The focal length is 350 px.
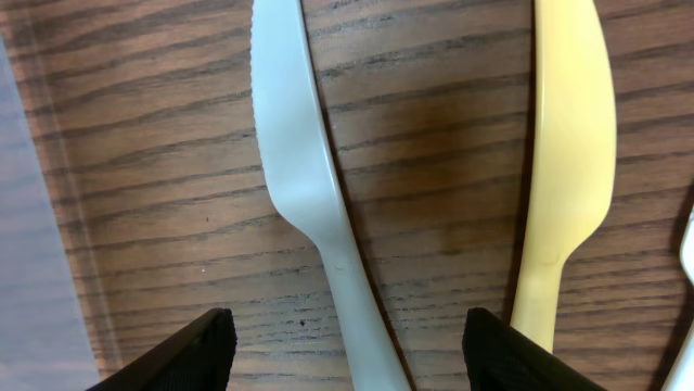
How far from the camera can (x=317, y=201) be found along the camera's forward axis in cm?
11.1

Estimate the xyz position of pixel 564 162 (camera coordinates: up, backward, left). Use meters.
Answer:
(0.009, -0.102, -0.065)

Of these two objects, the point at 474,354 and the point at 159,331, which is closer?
the point at 474,354

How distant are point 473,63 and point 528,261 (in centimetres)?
6.4

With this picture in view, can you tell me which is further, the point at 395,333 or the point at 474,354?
the point at 395,333

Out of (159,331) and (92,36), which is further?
(159,331)

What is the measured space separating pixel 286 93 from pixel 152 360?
0.075m

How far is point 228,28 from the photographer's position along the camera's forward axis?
10.4 cm

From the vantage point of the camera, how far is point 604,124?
0.099 m

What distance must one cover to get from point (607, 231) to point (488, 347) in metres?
0.065

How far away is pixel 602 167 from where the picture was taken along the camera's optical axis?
4.01 inches

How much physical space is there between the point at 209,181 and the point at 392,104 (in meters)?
0.064

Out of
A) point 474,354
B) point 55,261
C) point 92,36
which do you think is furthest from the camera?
point 55,261

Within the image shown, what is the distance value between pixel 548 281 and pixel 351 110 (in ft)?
0.272

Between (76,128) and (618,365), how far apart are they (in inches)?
7.96

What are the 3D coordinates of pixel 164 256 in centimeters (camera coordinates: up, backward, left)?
(-2.2, -12.5, 6.4)

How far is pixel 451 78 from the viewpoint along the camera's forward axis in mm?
103

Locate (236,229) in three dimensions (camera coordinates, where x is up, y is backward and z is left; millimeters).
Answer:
(-12, -120, 36)

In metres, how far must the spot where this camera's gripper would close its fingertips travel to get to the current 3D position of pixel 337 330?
0.036

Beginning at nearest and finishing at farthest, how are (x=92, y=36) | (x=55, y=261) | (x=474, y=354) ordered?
(x=474, y=354) → (x=92, y=36) → (x=55, y=261)

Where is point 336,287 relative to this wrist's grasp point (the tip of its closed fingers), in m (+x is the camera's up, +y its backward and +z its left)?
(0.003, -0.026, 0.002)

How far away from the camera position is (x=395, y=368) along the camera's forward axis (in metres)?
0.127

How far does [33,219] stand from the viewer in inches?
4.90

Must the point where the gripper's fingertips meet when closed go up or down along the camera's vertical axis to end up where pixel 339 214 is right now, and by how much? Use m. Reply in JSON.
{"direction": "up", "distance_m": 0.028}

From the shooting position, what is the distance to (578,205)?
10.5 centimetres

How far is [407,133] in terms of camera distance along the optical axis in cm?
10.8

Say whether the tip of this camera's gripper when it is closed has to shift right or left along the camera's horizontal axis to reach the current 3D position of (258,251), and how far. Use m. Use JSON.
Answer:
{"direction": "left", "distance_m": 0.029}
